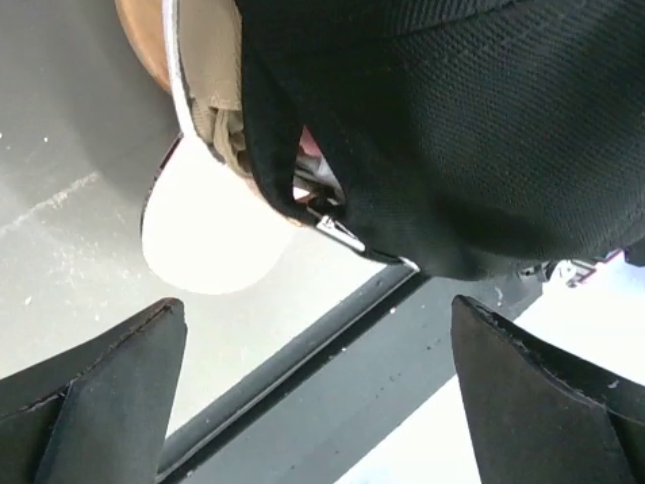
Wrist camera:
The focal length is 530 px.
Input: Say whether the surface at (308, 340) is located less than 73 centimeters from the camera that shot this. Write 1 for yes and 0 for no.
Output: 1
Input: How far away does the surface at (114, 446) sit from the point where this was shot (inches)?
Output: 3.9 inches
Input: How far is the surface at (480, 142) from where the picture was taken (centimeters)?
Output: 10.3 centimeters
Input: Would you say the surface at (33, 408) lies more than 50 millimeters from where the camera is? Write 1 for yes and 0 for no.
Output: 1
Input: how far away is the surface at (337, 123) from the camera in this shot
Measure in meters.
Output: 0.115 meters
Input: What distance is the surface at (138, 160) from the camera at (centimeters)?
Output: 30.3 centimeters
